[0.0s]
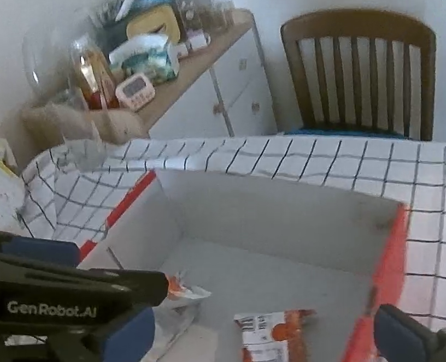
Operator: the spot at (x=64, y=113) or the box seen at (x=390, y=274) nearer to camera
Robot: box seen at (x=390, y=274)
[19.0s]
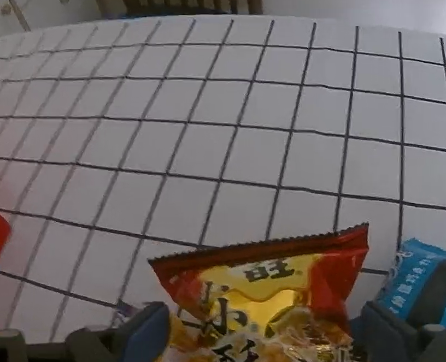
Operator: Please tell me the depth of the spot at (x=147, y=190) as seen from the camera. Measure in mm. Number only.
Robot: 261
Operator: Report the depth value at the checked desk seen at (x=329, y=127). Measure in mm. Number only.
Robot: 264
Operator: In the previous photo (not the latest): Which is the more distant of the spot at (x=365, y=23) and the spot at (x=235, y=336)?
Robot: spot at (x=365, y=23)
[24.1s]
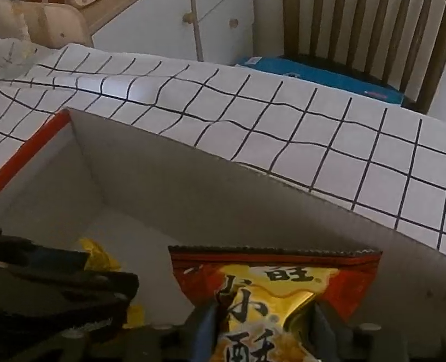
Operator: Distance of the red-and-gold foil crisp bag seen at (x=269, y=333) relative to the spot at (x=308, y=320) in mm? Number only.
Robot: 14
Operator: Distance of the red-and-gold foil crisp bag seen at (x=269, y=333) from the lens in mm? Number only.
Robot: 123
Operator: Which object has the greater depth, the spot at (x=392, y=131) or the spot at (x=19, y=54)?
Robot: spot at (x=19, y=54)
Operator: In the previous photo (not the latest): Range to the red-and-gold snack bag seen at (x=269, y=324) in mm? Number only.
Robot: 134
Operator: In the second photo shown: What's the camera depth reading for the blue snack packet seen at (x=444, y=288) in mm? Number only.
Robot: 146
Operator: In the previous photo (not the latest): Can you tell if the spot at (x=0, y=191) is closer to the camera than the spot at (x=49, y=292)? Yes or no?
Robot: No.
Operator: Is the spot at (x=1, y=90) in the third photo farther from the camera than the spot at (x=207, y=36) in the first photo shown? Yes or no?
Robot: No.
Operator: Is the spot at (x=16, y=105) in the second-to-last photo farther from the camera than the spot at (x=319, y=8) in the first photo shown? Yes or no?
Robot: No.
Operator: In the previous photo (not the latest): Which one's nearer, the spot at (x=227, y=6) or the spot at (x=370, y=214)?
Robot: spot at (x=370, y=214)
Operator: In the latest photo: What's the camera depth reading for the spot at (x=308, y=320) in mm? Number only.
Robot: 125
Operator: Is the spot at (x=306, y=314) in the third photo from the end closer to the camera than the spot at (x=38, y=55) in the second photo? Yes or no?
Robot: Yes.
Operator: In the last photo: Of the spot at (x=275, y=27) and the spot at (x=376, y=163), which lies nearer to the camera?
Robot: spot at (x=376, y=163)
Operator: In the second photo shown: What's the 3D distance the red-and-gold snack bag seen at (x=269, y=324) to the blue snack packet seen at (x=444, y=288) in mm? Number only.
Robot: 77
